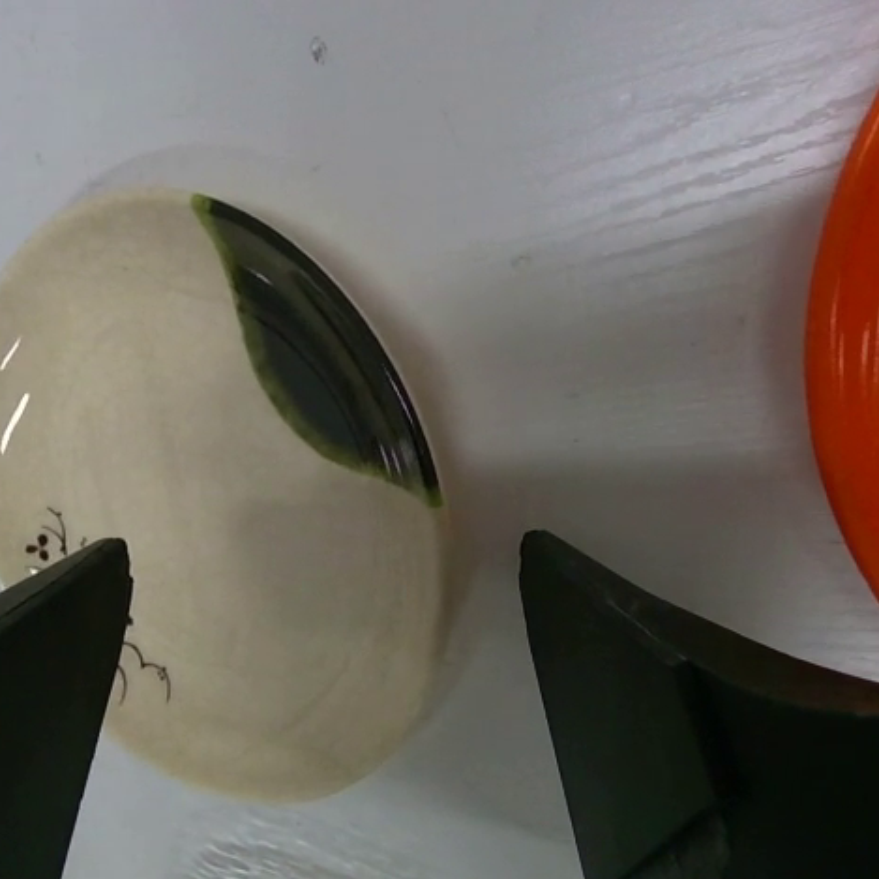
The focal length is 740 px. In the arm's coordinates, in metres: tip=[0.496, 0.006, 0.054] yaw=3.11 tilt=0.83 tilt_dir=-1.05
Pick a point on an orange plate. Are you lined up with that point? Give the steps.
Orange plate: pixel (878, 304)
Spot straight below the gripper: (373, 525)
Gap right in the picture ≈ 0.089 m
Gap up in the picture ≈ 0.047 m
Picture right, in the arm's axes = (cos(yaw), sin(yaw)) = (cos(3.11), sin(3.11)) = (-1.000, 0.032)
Picture up, in the arm's axes = (-sin(yaw), cos(yaw)) = (-0.032, -1.000)
Move = gap right · picture right + gap up · picture up = 0.089 · (-1.000, 0.032) + 0.047 · (-0.032, -1.000) = (-0.091, -0.044) m
Target = tip + move = (0.496, 0.006) + (-0.091, -0.044) = (0.405, -0.038) m
Distance to move = √((-0.091)² + (-0.044)²) = 0.101 m
Lined up (within 0.02 m)? 0.101 ≥ 0.02, so no
